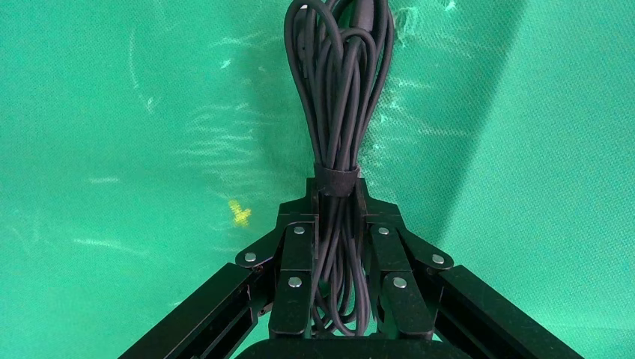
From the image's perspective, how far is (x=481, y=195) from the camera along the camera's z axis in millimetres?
165

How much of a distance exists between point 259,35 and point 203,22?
0.096ft

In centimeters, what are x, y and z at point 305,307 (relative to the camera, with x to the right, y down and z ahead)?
(-0.3, 3.3, 8.7)

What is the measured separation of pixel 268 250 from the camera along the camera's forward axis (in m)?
0.113

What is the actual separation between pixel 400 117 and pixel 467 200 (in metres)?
0.055

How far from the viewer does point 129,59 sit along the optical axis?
0.170 m

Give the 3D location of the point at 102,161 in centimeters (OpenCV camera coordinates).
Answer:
(-12.4, -1.3, 18.5)

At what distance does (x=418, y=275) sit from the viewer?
0.354ft

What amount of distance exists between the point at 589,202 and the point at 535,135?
4.4cm

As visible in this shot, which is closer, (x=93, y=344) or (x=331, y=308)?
(x=331, y=308)

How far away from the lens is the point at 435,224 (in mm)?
171

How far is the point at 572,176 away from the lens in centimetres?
15.8

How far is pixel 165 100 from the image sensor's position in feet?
0.566

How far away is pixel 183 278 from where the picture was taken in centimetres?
19.8

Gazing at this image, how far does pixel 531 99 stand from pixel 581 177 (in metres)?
0.047

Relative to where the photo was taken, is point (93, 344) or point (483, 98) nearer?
point (483, 98)

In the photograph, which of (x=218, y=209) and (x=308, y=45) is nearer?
(x=308, y=45)
